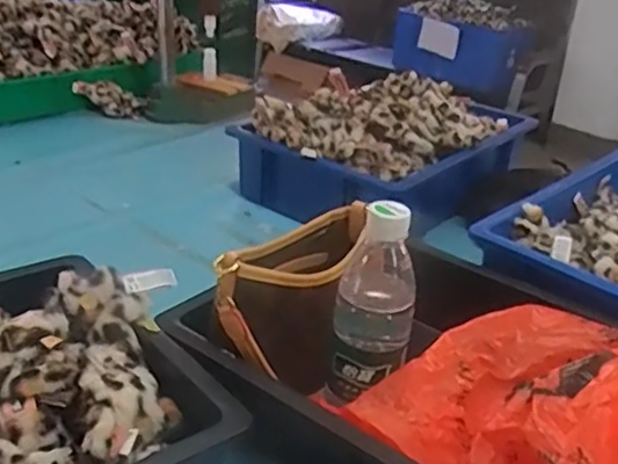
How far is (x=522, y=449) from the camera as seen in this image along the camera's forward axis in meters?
0.55

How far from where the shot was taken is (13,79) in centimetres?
126.1

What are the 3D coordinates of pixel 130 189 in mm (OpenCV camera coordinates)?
(-260, -62, 1035)

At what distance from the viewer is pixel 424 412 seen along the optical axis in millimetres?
541

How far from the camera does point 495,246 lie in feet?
2.63

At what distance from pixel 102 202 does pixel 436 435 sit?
0.62 m

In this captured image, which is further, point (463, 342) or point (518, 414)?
point (463, 342)

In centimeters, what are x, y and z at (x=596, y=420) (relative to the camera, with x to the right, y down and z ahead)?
(21.2, 13.9, 51.6)

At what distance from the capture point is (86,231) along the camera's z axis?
0.94m

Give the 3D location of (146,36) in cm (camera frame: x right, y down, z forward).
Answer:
(-36.5, -43.9, 159.5)

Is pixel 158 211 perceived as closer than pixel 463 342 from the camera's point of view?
No

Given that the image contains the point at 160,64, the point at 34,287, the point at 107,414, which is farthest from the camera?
the point at 160,64

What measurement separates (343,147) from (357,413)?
55.3 cm

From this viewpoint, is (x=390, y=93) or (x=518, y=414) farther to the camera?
(x=390, y=93)

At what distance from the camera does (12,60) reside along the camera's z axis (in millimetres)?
1291

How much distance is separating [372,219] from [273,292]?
120 millimetres

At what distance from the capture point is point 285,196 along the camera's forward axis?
3.390ft

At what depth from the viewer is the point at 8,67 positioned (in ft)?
4.21

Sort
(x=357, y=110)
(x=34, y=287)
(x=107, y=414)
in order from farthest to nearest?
(x=357, y=110) > (x=34, y=287) > (x=107, y=414)

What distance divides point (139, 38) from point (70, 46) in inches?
7.23

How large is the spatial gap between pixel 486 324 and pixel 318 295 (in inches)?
6.33

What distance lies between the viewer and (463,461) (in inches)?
21.72

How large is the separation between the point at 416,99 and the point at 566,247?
42.5 cm
